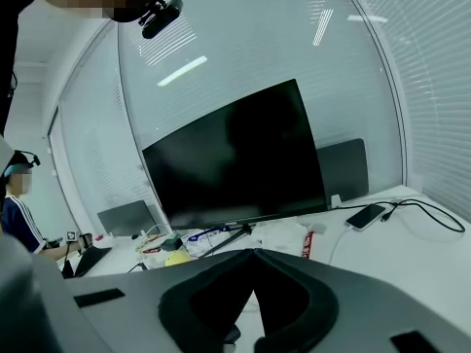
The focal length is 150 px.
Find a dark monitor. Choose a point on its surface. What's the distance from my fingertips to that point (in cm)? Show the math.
Where the fingertips would meet: at (245, 244), depth ≈ 10.7 cm
Dark monitor: at (242, 164), depth ≈ 41.9 cm
Forward = object depth - fingertip depth = 41.9 - 10.7 = 31.2 cm
Right of the fingertips ≈ -2.6 cm
Down from the fingertips ≈ -8.5 cm
Distance = √(forward² + right² + down²) = √(31.2² + (-2.6)² + (-8.5)²) = 32.4 cm
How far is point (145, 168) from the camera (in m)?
0.71
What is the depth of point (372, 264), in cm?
26.8
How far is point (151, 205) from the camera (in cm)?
76.2
